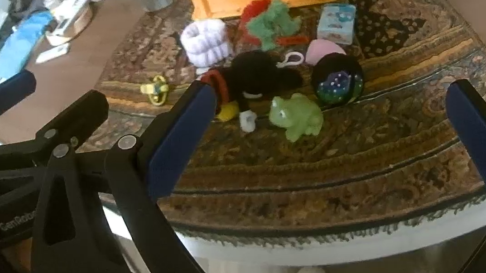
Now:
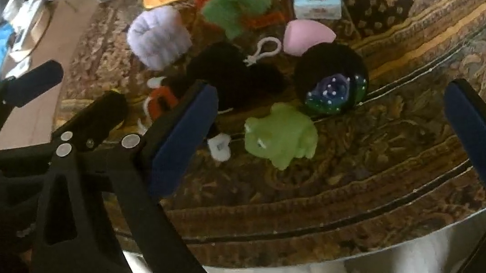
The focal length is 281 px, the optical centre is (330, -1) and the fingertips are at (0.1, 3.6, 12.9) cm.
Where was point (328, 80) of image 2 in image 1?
[335, 75]
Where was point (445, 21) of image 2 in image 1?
[431, 51]
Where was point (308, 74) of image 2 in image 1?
[321, 71]
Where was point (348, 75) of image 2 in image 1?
[350, 73]
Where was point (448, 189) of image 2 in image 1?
[417, 168]
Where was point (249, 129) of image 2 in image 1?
[275, 104]
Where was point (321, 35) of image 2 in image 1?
[334, 49]
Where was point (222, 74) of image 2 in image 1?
[255, 73]
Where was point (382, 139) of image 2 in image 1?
[371, 127]
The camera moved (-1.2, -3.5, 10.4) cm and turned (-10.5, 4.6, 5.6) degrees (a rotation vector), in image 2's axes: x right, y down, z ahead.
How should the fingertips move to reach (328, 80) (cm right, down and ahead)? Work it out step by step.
In image 1: (335, 75)
Lens distortion: small
Corrected for the turn = (335, 75) rotated by (10.5, -4.6, -5.6) degrees = (317, 22)
Disparity in y = 22 - 80 = -58 px
Pixels from centre = 22 - (-1) = 23 px
Depth = (focal length · move down - pixels from centre · move ahead) / disparity = (281 · (-3.5) - 23 · 10.4) / (-58) = (-983.5 - 239.2) / (-58) = -1222.7 / (-58) = 21.1 cm
Right of the camera ≈ -0.2 cm
Down from the camera ≈ 6.3 cm
From the fingertips = (right, down, depth) - fingertips = (-0.2, 6.3, 21.1) - (0.1, 3.6, 12.9) = (-0.3, 2.7, 8.2) cm
Would the fingertips close on that exact spot? no
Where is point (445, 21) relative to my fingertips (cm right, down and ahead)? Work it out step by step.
In image 1: (431, 51)
Lens distortion: small
Corrected for the turn = (431, 51) rotated by (10.5, -4.6, -5.6) degrees = (407, -10)
Disparity in x = 407 - 445 = -38 px
Pixels from centre = 407 - 330 = 77 px
Depth = (focal length · move right - pixels from centre · move ahead) / disparity = (281 · (-1.2) - 77 · 10.4) / (-38) = (-337.2 - 800.8) / (-38) = -1138 / (-38) = 29.9 cm
Right of the camera ≈ 13.0 cm
Down from the camera ≈ 2.5 cm
From the fingertips = (right, down, depth) - fingertips = (13.0, 2.5, 29.9) - (0.1, 3.6, 12.9) = (12.9, -1.1, 17.0) cm
Would the fingertips close on that exact spot? no
